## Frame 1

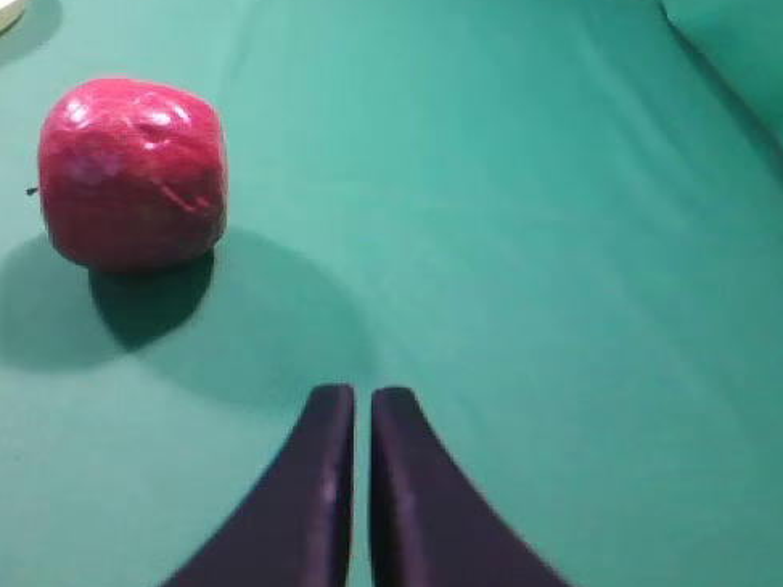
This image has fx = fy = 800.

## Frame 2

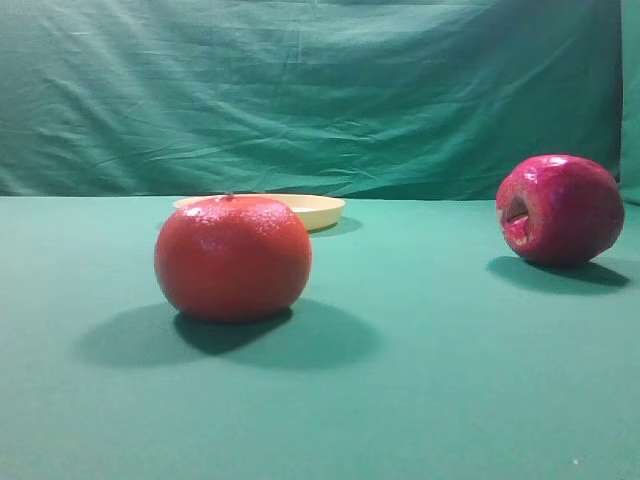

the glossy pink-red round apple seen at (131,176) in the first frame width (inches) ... 2.7
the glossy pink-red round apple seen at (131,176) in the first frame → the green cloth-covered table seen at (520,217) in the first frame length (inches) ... 7.8
